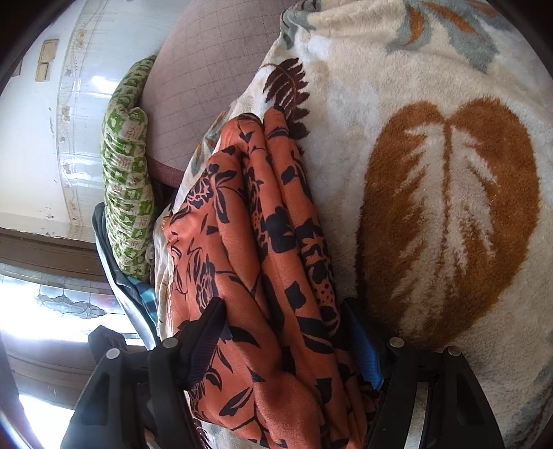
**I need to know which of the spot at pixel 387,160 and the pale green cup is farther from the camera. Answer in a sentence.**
I don't see a pale green cup.

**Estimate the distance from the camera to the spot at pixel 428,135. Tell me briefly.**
Estimated at 8.5 centimetres.

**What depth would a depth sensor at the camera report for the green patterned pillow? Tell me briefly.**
Roughly 35.4 centimetres.

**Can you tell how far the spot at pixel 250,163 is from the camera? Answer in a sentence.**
Its depth is about 14.6 centimetres.

